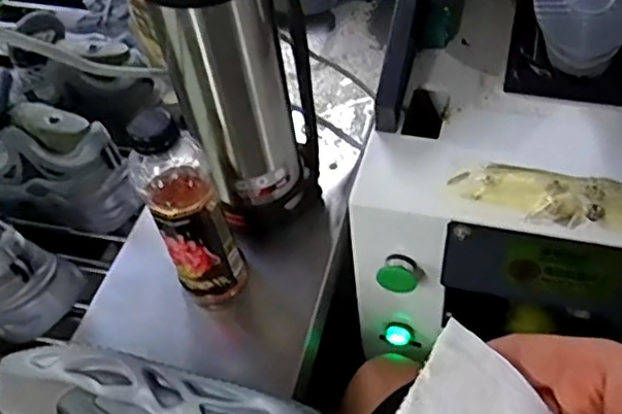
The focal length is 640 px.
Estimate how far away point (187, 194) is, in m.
0.587
